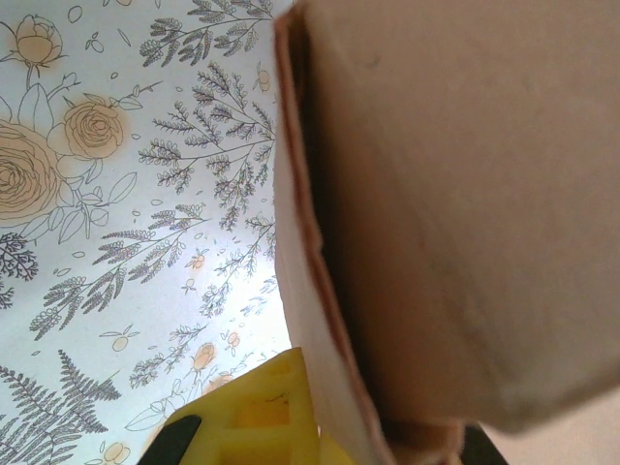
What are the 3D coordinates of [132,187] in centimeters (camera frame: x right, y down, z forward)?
(-9.6, -2.4, 19.9)

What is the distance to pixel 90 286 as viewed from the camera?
0.626ft

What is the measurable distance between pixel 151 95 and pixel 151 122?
0.046ft

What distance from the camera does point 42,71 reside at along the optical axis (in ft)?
0.519

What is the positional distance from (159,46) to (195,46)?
0.023 m

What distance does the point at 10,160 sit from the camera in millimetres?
155

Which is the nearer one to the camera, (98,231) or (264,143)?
(98,231)

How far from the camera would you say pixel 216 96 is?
9.07 inches

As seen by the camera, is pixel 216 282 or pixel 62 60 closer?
pixel 62 60

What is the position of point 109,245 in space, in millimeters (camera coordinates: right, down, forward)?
(-106, 6, 195)

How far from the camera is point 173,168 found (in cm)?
21.7

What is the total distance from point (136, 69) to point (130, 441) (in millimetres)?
213

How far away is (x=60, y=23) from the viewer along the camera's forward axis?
0.526 feet

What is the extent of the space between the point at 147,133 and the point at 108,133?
21 mm

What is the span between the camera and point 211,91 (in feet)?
0.746

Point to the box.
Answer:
(465,194)

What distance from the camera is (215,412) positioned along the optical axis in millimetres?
65

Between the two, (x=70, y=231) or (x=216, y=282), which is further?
(x=216, y=282)
